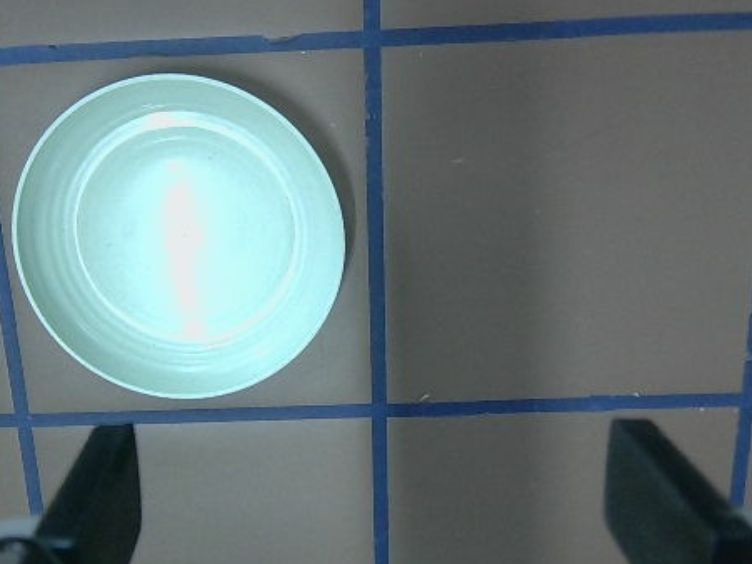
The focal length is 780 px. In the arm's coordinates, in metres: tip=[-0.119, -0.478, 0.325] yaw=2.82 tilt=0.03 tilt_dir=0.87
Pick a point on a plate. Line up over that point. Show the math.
Plate: at (180, 237)
Spot straight below the gripper: (352, 185)
Offset right in the image: about -0.106 m
Offset up in the image: about -0.029 m
Image right, in the arm's axes = (cos(yaw), sin(yaw)) = (cos(2.82), sin(2.82)) = (-0.949, 0.316)
Image up, in the arm's axes = (-sin(yaw), cos(yaw)) = (-0.316, -0.949)
Move = offset right * image right + offset up * image up = -0.106 * (-0.949, 0.316) + (-0.029) * (-0.316, -0.949) = (0.110, -0.006) m
Goal = tip + move = (-0.119, -0.478) + (0.110, -0.006) = (-0.009, -0.484) m
Length of the move = sqrt(0.110^2 + (-0.006)^2) = 0.110 m
Lined up to begin with (within 0.02 m)? 0.110 >= 0.02, so no
